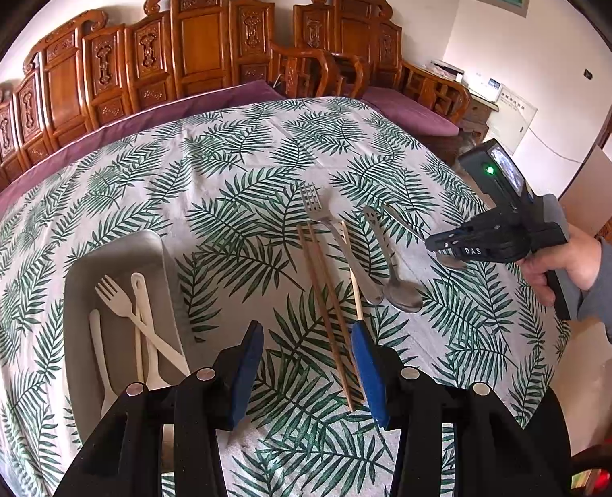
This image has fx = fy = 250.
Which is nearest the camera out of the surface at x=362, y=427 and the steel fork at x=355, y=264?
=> Looks like the surface at x=362, y=427.
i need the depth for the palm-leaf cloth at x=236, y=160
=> About 36.9 centimeters from the camera.
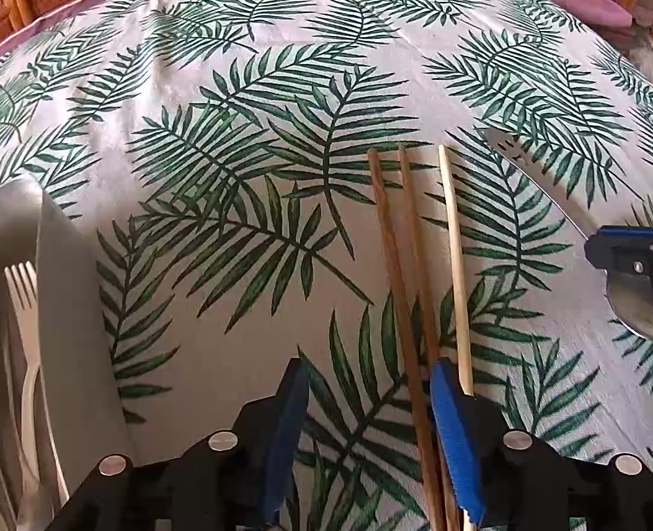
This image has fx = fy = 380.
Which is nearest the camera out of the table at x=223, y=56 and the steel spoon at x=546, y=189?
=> Looks like the steel spoon.
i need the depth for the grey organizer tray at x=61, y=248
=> About 12.8 centimeters from the camera.
